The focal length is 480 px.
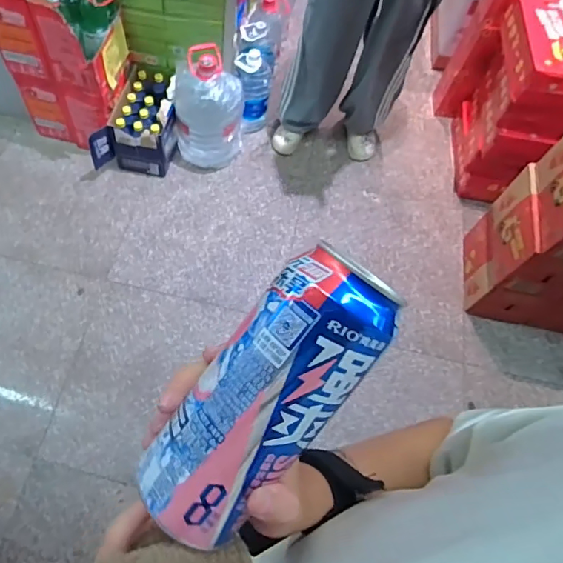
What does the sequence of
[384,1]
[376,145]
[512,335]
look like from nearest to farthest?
1. [384,1]
2. [512,335]
3. [376,145]

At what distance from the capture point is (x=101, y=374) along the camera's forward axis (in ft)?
4.916

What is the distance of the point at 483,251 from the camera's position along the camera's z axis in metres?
1.785

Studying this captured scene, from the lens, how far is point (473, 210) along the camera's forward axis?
2.036 meters

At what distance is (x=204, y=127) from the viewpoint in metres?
1.720

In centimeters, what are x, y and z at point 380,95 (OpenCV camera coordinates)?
(35.2, -70.4, 184.4)

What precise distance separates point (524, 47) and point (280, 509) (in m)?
1.784

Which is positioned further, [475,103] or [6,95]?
[475,103]

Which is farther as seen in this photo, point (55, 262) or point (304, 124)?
point (304, 124)

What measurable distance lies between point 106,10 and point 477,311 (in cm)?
162.0

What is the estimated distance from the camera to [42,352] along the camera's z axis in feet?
4.861

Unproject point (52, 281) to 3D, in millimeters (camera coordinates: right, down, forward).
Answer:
(-817, -2, 1596)

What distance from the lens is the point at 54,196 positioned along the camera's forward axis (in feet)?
5.719

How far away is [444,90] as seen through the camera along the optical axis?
2281 millimetres

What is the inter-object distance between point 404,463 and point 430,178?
1.863 meters

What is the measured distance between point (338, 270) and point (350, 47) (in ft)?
5.369

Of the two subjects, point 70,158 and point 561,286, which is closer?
point 561,286

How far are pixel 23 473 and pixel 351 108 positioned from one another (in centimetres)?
168.0

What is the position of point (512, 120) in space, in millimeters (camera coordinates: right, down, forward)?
(749, -545, 1708)

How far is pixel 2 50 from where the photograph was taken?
1480 mm

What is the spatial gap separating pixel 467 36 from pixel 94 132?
5.110 ft

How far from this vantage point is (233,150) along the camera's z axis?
6.235 ft

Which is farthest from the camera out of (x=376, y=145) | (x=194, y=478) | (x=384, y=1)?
(x=376, y=145)
